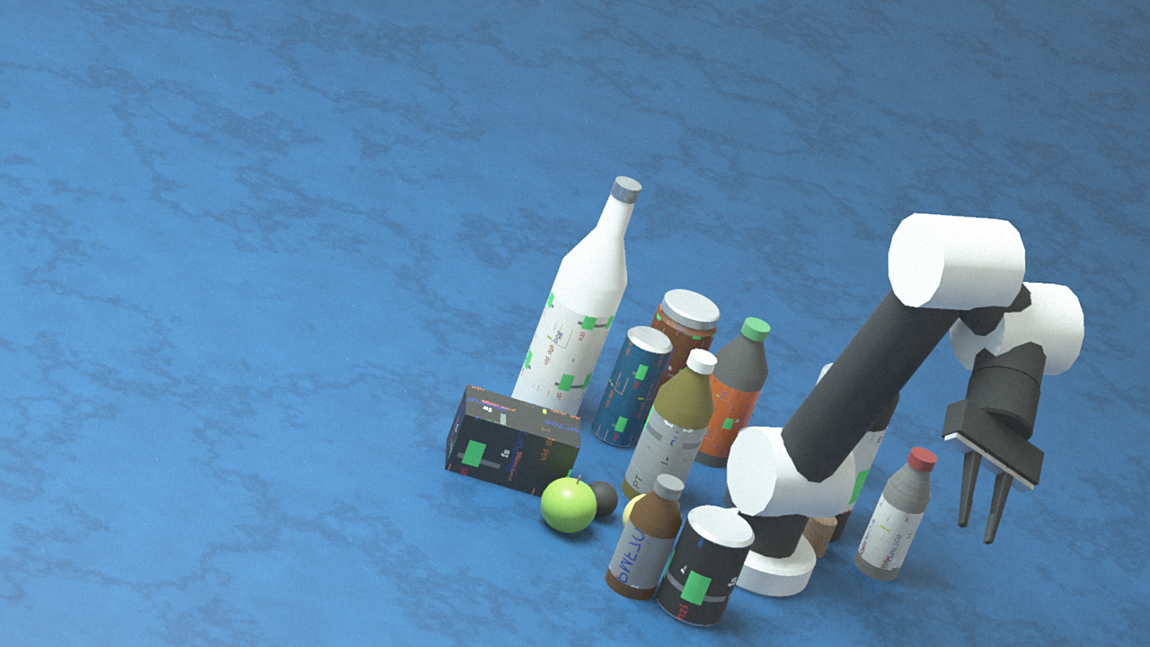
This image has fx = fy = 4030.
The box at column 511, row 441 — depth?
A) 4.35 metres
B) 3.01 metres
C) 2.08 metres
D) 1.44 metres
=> A
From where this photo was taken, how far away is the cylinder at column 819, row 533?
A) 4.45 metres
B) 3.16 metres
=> A
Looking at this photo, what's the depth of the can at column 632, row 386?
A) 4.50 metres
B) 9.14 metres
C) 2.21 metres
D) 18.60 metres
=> A
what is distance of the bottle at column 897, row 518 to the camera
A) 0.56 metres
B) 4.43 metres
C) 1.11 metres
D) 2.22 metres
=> B
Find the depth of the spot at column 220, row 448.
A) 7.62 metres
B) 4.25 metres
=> B
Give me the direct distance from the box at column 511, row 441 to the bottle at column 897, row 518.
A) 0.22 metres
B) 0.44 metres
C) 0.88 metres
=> B
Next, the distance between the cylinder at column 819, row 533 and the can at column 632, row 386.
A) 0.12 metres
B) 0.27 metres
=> B
